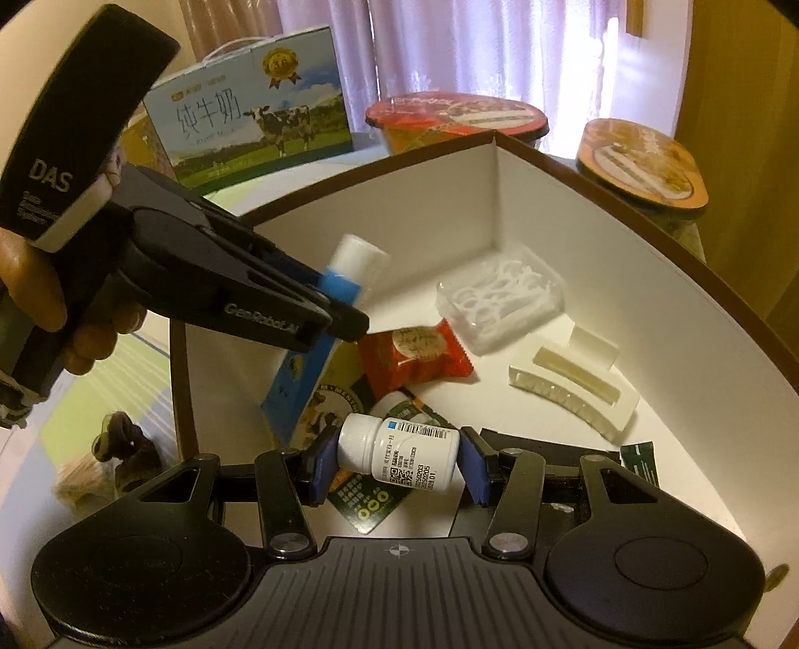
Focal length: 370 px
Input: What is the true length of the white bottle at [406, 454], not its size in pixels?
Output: 4.1cm
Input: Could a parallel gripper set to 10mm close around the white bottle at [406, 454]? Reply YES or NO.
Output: NO
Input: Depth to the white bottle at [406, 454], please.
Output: 12.2cm
